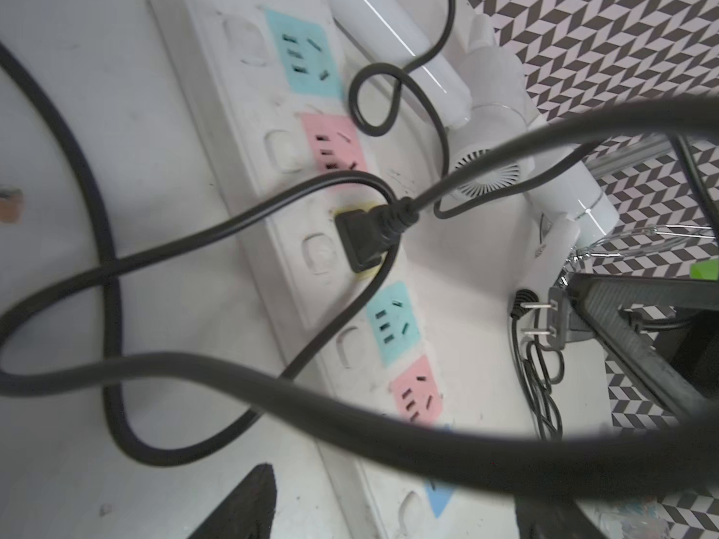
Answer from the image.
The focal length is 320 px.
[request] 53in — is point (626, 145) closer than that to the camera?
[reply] Yes
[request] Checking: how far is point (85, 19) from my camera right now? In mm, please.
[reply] 137mm
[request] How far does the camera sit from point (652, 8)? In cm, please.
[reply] 44.7cm
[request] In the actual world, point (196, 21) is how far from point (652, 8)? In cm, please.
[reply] 61.8cm
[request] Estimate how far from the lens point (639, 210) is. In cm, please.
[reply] 70.0cm
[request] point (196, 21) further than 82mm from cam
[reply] Yes
